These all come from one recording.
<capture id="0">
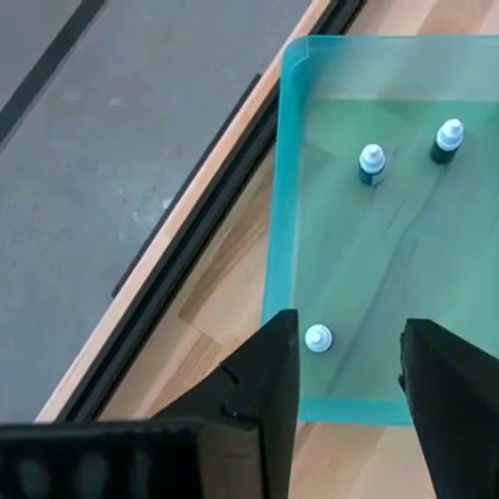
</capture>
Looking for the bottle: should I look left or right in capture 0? right
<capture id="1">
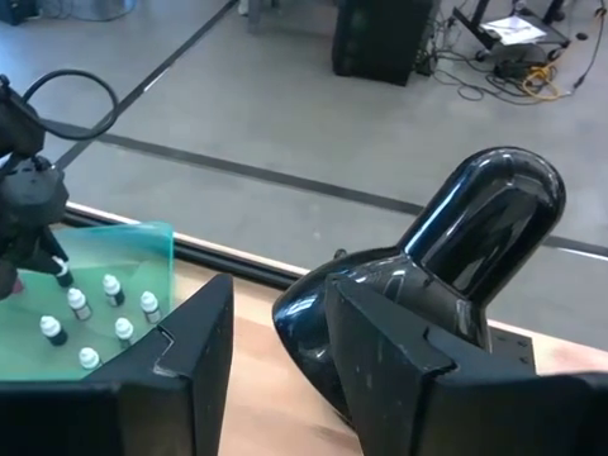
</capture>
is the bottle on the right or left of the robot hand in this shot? left
